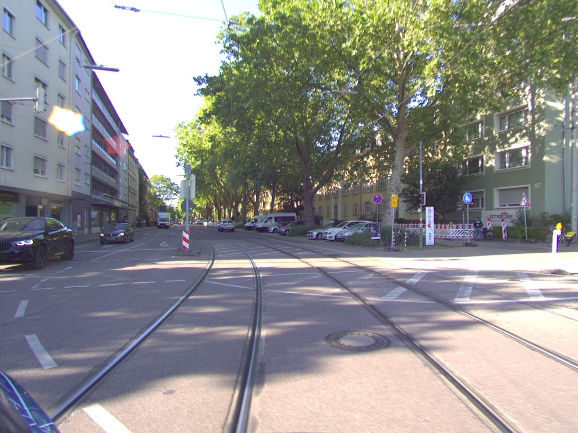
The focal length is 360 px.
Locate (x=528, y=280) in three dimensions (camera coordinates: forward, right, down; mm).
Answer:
(8639, 5883, 1532)

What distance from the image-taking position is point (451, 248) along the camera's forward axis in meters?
18.9

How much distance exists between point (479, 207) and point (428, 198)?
4690 millimetres

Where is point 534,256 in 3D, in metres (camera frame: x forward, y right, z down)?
(14.54, 10.15, 1.61)

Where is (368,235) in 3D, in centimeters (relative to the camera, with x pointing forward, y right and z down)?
(2177, 488, 110)

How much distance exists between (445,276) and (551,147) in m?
20.6

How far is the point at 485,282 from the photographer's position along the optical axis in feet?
28.1

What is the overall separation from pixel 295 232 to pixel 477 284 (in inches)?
1064

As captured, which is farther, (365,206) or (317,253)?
(365,206)

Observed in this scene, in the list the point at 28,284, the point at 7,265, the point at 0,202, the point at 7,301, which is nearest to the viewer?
the point at 7,301

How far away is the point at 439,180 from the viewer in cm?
3000

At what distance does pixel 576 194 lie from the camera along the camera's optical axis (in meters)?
20.1

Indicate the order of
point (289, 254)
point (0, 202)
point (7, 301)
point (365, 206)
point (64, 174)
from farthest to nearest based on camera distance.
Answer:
point (365, 206) → point (64, 174) → point (0, 202) → point (289, 254) → point (7, 301)

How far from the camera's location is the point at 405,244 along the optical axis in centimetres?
1920

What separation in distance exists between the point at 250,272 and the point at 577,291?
8.00 metres

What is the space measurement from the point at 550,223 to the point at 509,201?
5.22 meters

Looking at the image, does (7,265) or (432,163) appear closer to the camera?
(7,265)

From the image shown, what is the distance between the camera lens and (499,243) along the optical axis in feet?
70.2

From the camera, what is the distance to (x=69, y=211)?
31.5 metres

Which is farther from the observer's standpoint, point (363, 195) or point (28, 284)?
point (363, 195)

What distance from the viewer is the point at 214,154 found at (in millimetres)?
61040

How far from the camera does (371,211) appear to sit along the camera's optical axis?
154 feet

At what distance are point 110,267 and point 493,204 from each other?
88.7 ft
